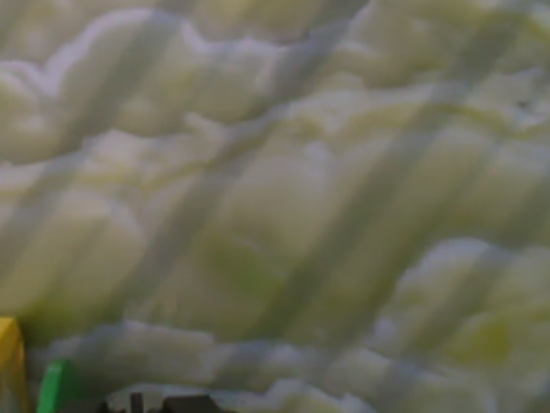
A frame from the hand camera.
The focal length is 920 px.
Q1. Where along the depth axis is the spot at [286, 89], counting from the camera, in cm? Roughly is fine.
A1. 27

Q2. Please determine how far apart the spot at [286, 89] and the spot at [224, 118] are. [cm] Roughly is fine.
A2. 2

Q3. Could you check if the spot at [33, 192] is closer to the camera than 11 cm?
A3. No

